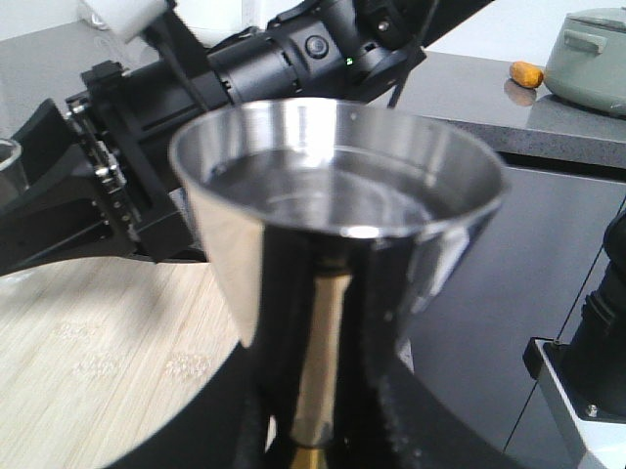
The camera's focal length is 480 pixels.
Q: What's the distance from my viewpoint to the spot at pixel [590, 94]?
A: That's 80.1 centimetres.
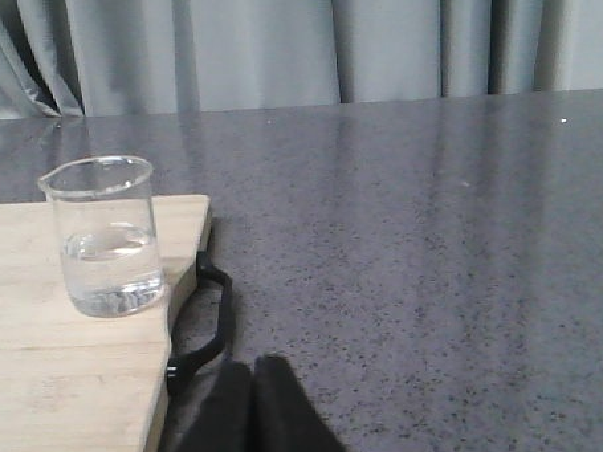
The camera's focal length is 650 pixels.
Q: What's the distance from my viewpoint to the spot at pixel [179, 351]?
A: That's 29.2 centimetres.
